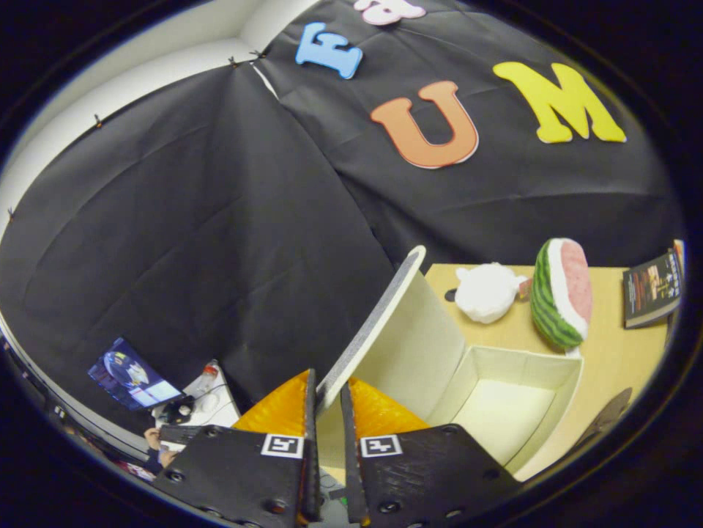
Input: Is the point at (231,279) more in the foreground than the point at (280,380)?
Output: Yes
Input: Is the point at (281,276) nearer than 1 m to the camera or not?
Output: Yes
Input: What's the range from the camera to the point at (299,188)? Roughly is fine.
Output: 0.82 m
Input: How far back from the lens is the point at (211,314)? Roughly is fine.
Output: 0.78 m
